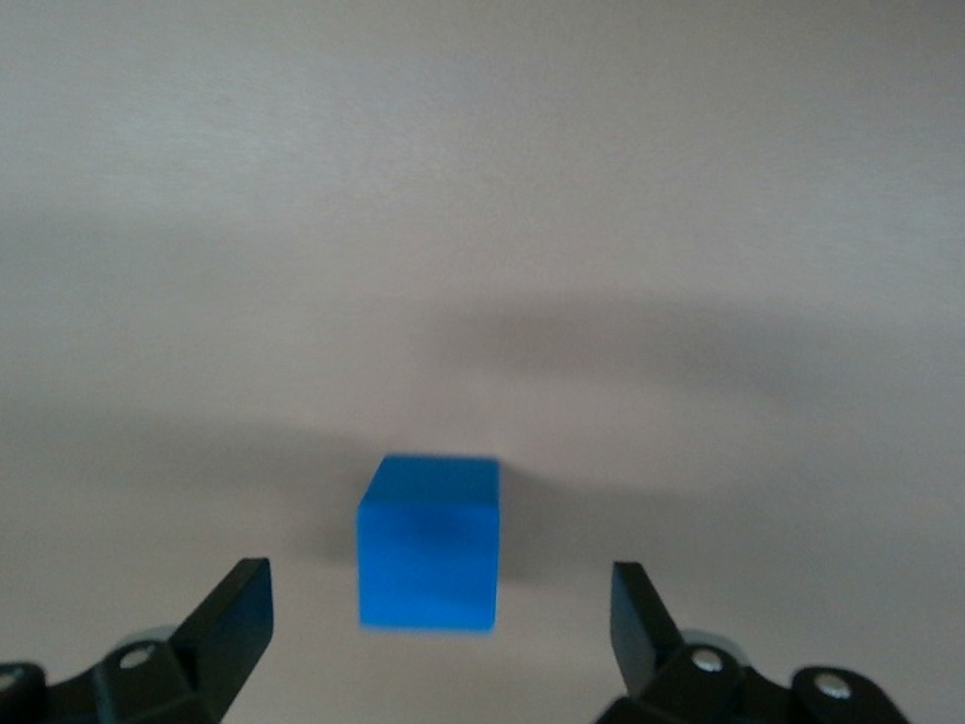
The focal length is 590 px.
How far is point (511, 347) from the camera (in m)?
0.238
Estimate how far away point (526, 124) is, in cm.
21.9
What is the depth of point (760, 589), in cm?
26.1
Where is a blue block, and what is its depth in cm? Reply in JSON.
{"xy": [430, 542], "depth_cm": 20.7}
